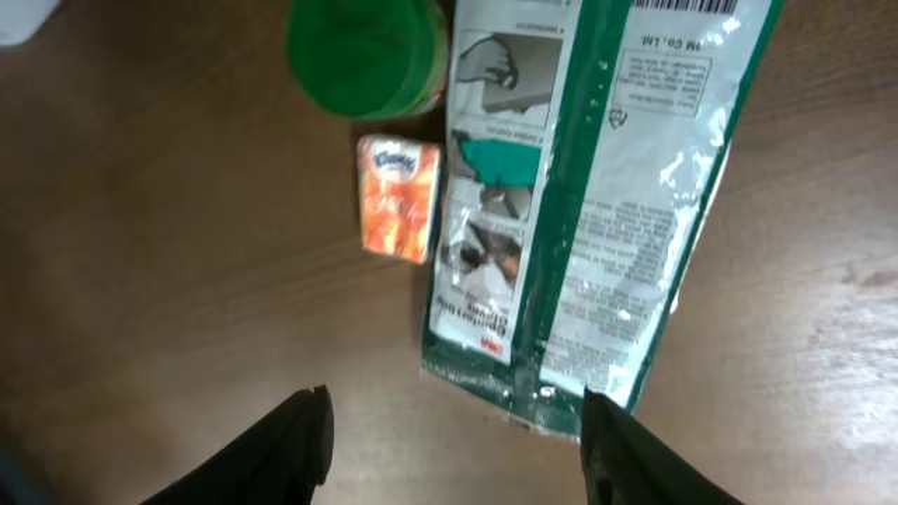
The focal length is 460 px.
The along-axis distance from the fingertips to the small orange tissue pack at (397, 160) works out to 20 cm.
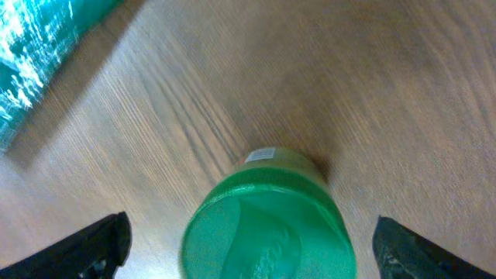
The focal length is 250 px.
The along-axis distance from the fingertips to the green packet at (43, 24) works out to 11 cm.
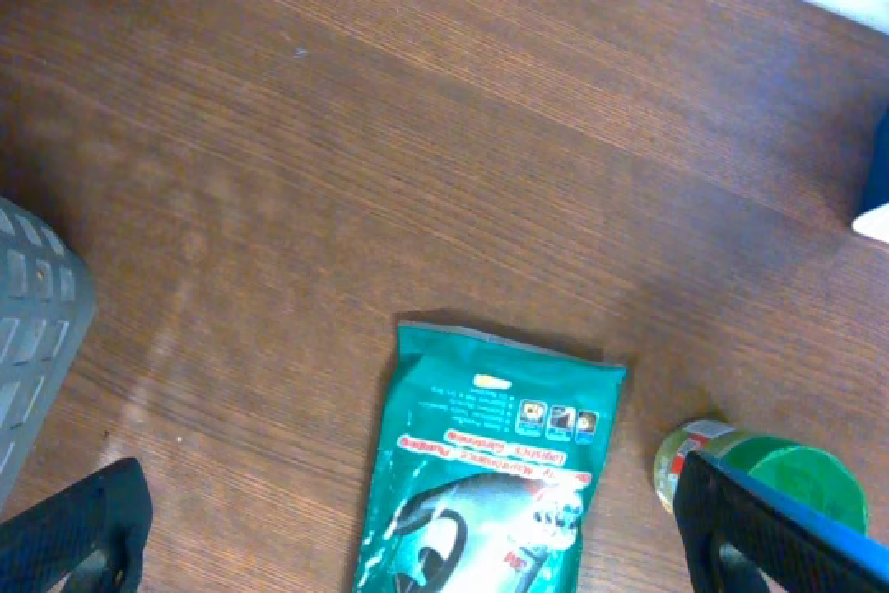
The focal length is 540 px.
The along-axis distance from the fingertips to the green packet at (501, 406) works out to 18 cm.
